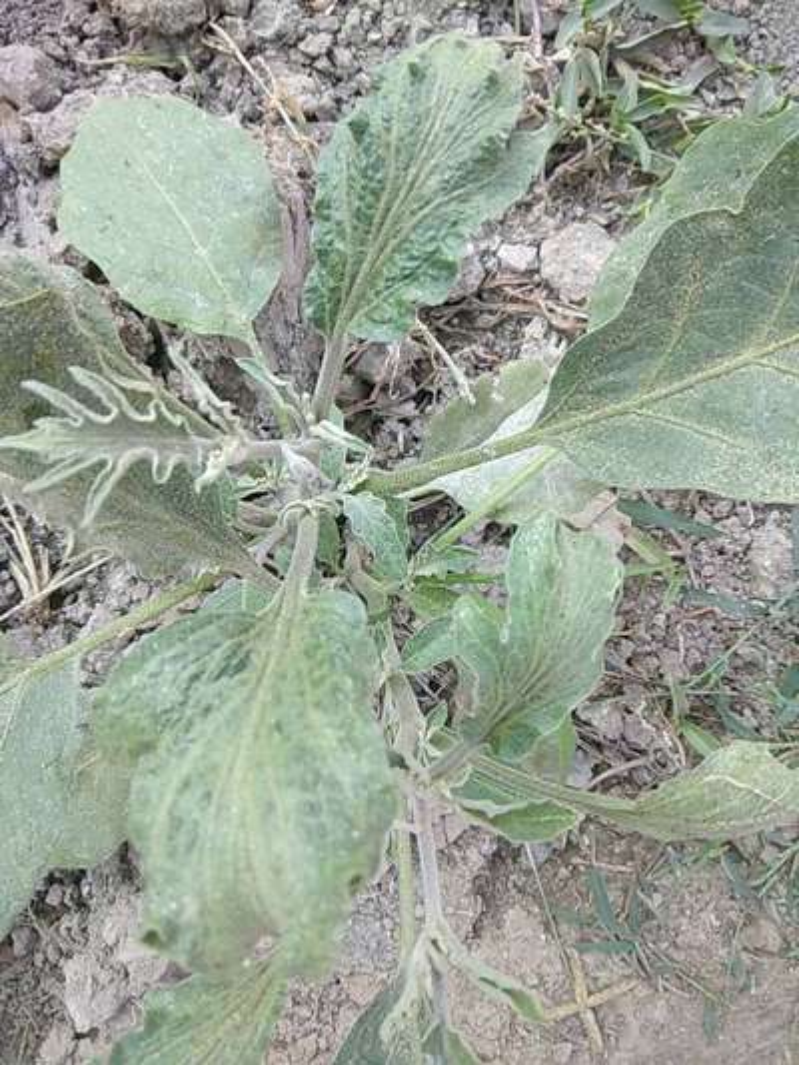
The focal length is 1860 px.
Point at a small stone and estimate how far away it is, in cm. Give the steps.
Location: (772, 560)
Edges: (772, 512), (772, 598)
Apparent size = 598 - 512 = 86 px
Physical size ≈ 3.4 cm
Depth = focal length * physical size / apparent size = 1860 * 3.4 / 86 = 73.5 cm
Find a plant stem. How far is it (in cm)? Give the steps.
Location: (432, 896)
Edges: (420, 796), (444, 1024)
Apparent size = sqrt((444 - 420)^2 + (1024 - 796)^2) = 229 px
Physical size ≈ 7.0 cm
Depth = focal length * physical size / apparent size = 1860 * 7.0 / 229 = 56.9 cm
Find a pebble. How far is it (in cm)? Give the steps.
Location: (576, 260)
Edges: (558, 294), (594, 222)
Apparent size = sqrt((594 - 558)^2 + (294 - 222)^2) = 80 px
Physical size ≈ 3.2 cm
Depth = focal length * physical size / apparent size = 1860 * 3.2 / 80 = 74.4 cm
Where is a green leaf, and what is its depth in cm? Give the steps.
Location: (254, 776)
Edges: (234, 964), (262, 612)
Apparent size = sqrt((262 - 234)^2 + (964 - 612)^2) = 353 px
Physical size ≈ 9.0 cm
Depth = focal length * physical size / apparent size = 1860 * 9.0 / 353 = 47.4 cm
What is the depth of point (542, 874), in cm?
71.5
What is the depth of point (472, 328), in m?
0.759
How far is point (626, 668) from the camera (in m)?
0.726
